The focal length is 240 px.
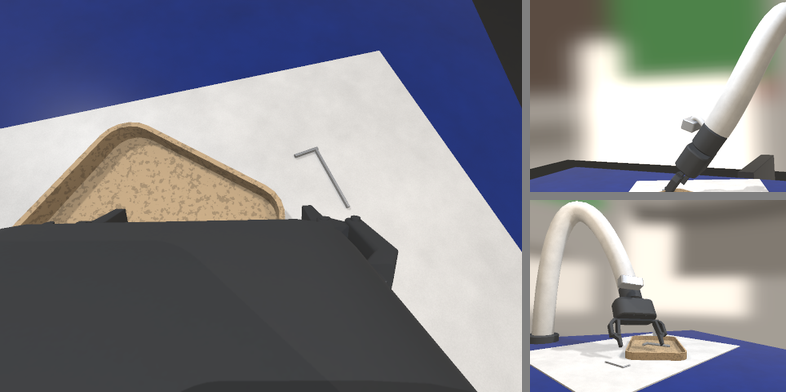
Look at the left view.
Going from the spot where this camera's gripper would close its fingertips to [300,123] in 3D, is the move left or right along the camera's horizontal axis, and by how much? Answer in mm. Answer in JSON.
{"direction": "right", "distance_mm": 61}

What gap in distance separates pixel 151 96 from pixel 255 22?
0.137 meters

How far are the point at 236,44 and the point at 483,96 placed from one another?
0.245 meters

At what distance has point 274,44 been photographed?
23.6 cm

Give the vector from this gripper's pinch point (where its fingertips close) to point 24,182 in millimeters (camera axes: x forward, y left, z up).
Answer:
(25, 140, 22)

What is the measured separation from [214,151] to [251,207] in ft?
0.181

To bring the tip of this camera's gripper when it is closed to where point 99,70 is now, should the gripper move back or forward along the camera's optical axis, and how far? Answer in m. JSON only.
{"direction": "forward", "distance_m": 0.068}

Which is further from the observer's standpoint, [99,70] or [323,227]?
[99,70]

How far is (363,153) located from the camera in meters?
0.193

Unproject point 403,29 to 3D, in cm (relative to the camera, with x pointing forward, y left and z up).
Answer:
(25.8, -15.5, 18.2)

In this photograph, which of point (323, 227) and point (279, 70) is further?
point (279, 70)

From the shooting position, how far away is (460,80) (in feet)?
0.769

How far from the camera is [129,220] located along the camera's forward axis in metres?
0.158

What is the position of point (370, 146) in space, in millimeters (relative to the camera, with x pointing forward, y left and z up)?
(196, -90, 41)

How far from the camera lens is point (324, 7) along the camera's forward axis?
0.860ft

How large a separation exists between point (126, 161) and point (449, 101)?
11.35 inches

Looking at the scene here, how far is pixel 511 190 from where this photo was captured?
0.629ft

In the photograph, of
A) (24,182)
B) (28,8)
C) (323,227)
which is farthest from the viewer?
(28,8)

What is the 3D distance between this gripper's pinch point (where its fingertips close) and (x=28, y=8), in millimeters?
296

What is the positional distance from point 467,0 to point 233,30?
288 millimetres

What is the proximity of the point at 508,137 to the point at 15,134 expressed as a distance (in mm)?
410

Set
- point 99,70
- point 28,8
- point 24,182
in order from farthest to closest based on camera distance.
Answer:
1. point 28,8
2. point 99,70
3. point 24,182

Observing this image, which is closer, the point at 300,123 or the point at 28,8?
the point at 300,123

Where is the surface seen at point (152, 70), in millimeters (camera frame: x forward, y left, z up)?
(214, 98, 113)

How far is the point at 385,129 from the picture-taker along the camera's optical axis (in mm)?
203

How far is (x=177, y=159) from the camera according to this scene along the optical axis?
0.580ft

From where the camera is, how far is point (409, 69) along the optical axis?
0.773ft
